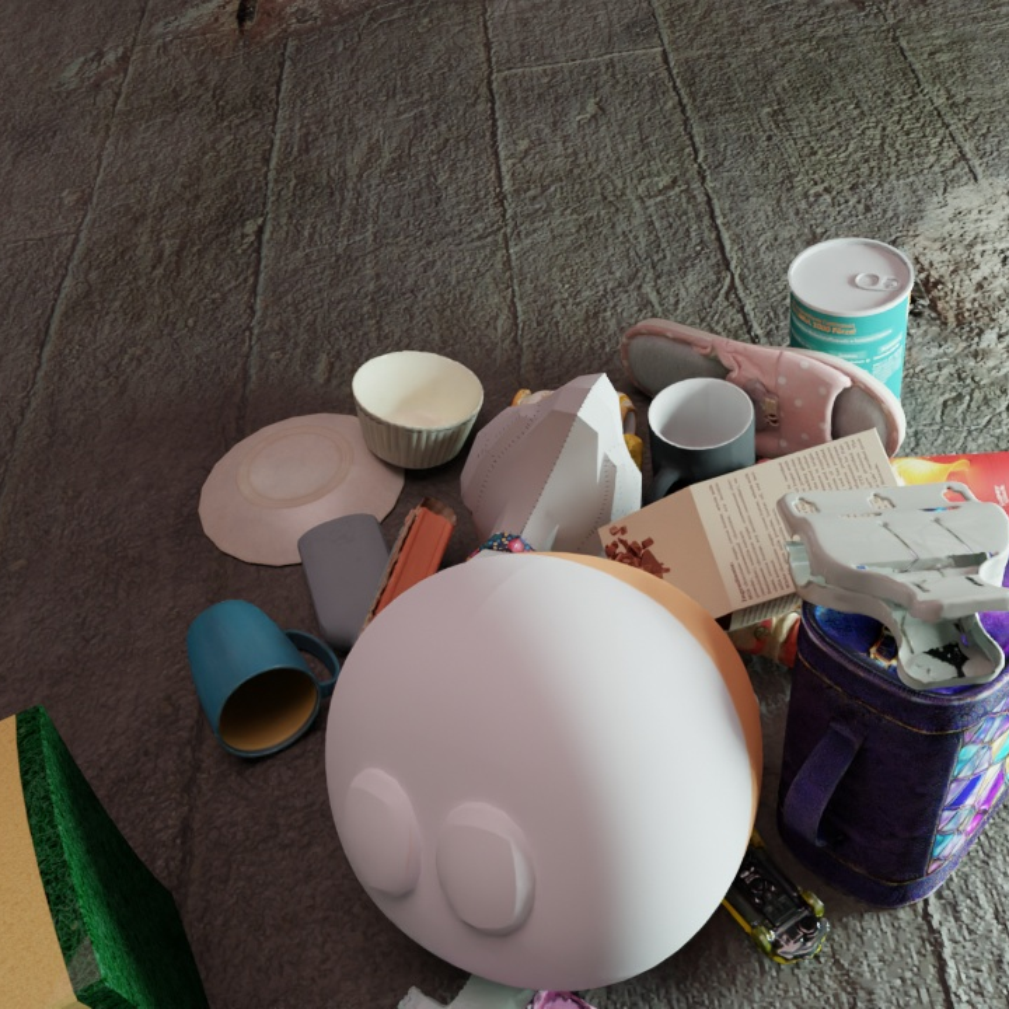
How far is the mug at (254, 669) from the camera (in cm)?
98.5
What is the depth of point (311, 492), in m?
1.14
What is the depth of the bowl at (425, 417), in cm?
114.9
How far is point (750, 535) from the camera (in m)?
0.89
